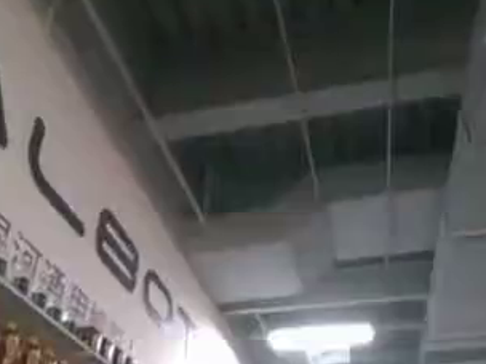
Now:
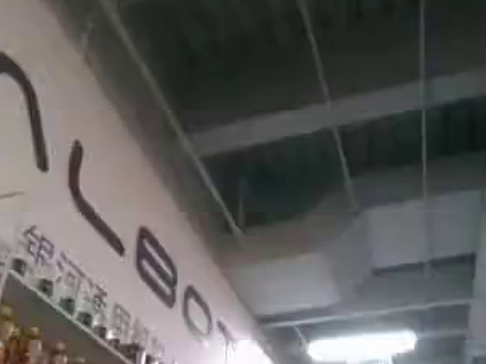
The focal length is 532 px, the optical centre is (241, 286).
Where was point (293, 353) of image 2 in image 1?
[253, 341]
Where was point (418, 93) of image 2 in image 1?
[385, 90]
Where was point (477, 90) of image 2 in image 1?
[441, 91]
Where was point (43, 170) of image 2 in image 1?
[2, 146]
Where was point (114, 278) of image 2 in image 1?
[72, 259]
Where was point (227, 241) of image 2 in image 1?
[191, 228]
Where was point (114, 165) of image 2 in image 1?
[77, 144]
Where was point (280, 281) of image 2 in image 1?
[242, 270]
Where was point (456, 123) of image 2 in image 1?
[421, 122]
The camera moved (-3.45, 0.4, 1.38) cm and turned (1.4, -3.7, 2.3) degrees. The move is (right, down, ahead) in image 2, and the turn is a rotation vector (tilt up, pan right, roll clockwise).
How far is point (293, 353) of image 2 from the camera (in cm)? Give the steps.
Same point in image 1: (253, 341)
Lens distortion: small
With the camera's turn undone = (253, 341) rotated by (-1.4, 3.7, -2.3) degrees = (290, 353)
Parallax in x = 290 − 293 = -3 px, too small to triangulate
Depth ≈ 670.7 cm
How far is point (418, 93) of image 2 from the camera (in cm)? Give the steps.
Same point in image 1: (385, 90)
Lens distortion: small
With the camera's turn undone = (385, 90) rotated by (-1.4, 3.7, -2.3) degrees = (413, 95)
Parallax in x = 413 − 418 = -5 px, too small to triangulate
Depth ≈ 345.8 cm
